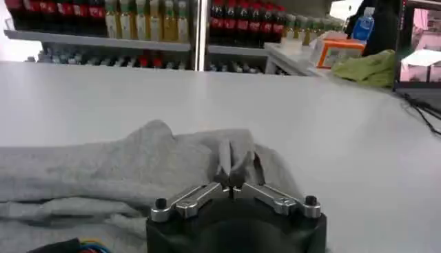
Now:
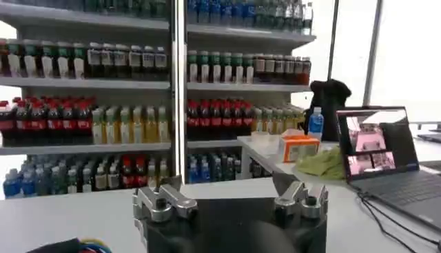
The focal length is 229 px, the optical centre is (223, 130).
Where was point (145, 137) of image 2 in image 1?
[163, 35]
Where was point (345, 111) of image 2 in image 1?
[415, 0]
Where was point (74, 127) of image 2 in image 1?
[86, 14]
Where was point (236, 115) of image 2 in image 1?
[266, 19]
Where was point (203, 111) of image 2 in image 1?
[229, 11]
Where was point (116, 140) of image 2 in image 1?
[132, 36]
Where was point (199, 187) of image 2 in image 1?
[223, 74]
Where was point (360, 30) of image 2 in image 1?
out of view
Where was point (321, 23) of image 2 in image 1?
out of view
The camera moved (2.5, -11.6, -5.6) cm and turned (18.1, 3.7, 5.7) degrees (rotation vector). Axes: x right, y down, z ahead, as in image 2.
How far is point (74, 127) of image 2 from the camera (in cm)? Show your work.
Match in image 1: (86, 14)
Lens distortion: small
With the camera's turn undone = (86, 14) rotated by (-18.1, -3.7, -5.7) degrees = (72, 105)
Disparity in y = 105 − 127 = -22 px
Pixels from centre = 105 − 130 = -25 px
Depth = (focal length × move down − pixels from centre × move ahead) ÷ disparity = (229 × (-11.6) − (-25) × (-5.6)) ÷ (-22) = (-2656.4 − 140) ÷ (-22) = -2796.4 ÷ (-22) = 127.1 cm
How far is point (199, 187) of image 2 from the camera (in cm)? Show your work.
Match in image 1: (223, 74)
Lens distortion: small
With the camera's turn undone = (223, 74) rotated by (-18.1, -3.7, -5.7) degrees = (206, 148)
Disparity in y = 148 − 187 = -39 px
Pixels from centre = 148 − 130 = 18 px
Depth = (focal length × move down − pixels from centre × move ahead) ÷ disparity = (229 × (-11.6) − 18 × (-5.6)) ÷ (-39) = (-2656.4 − (-100.8)) ÷ (-39) = -2555.6 ÷ (-39) = 65.5 cm
